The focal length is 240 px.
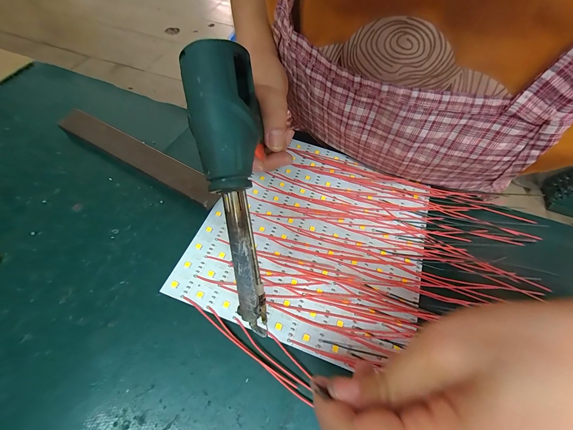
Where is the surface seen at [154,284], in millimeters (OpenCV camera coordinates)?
(-114, 60, 212)

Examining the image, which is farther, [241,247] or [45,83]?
[45,83]

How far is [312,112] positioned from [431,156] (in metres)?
0.122

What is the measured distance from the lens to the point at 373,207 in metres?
0.264

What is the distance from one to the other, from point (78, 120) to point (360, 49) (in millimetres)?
324

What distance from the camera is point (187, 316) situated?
0.666ft

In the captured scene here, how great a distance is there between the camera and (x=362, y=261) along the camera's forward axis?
23.5 cm

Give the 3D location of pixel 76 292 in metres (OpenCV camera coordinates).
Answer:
(-0.175, 0.065, 0.204)

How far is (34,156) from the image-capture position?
0.277 metres

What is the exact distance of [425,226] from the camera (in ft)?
0.835

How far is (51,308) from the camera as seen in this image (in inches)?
7.76

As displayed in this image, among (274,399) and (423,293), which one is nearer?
(274,399)

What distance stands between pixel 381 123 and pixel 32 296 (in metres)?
0.326

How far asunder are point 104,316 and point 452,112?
31.4cm

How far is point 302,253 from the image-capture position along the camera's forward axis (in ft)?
0.772

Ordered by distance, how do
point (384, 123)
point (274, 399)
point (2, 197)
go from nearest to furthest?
point (274, 399)
point (384, 123)
point (2, 197)

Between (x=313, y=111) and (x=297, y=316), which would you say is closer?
(x=297, y=316)

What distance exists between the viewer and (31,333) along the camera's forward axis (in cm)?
18.8

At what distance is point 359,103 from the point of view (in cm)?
20.8

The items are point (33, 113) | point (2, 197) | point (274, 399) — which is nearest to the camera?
point (274, 399)

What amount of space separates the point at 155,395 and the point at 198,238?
123mm

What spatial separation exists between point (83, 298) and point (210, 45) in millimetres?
216

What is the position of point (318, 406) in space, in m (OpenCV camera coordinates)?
(0.016, 0.094, 0.120)
